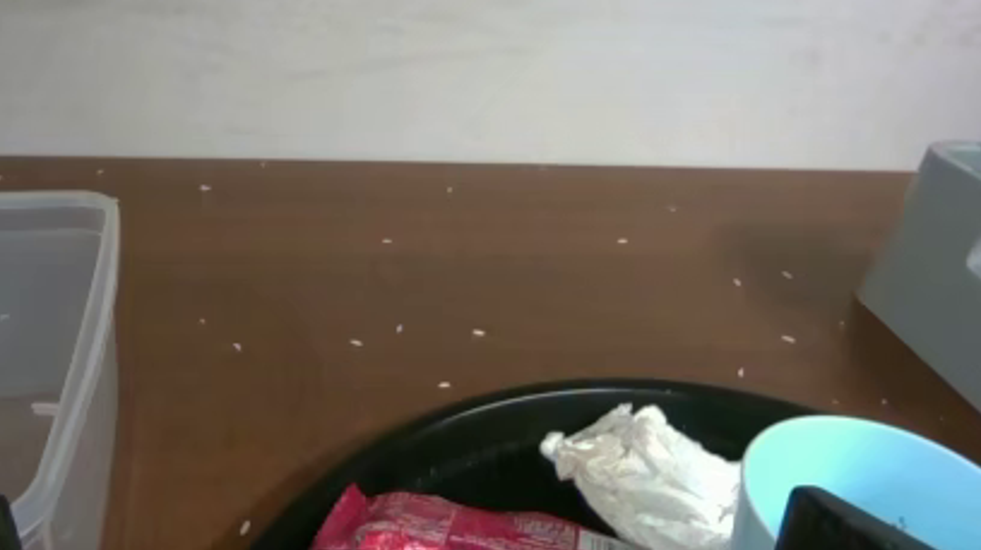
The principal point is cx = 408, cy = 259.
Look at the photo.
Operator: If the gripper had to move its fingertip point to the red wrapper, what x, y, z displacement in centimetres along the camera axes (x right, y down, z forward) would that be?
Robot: (3.9, 6.4, 16.9)
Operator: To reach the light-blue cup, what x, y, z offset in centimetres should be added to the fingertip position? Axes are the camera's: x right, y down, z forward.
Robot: (13.7, 2.7, 14.0)
